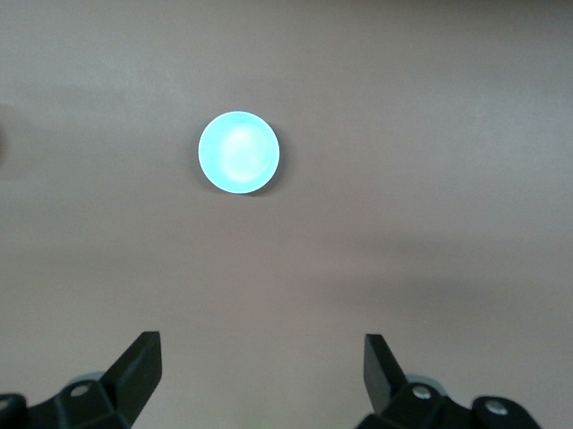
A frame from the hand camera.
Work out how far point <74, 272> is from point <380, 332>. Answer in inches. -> Taking depth into account, point <74, 272> and point <380, 332> are 20.7 inches apart.
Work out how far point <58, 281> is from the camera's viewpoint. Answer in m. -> Point <58, 281> is at a depth of 0.578 meters.
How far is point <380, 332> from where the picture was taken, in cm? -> Relative to the camera, point <380, 332> sits at a depth of 58.5 centimeters.
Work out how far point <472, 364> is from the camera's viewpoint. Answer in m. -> From where the picture was taken, point <472, 364> is about 0.591 meters away.
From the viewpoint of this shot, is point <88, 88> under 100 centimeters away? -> Yes.
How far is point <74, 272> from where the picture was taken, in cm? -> Point <74, 272> has a depth from the camera of 57.6 centimeters.
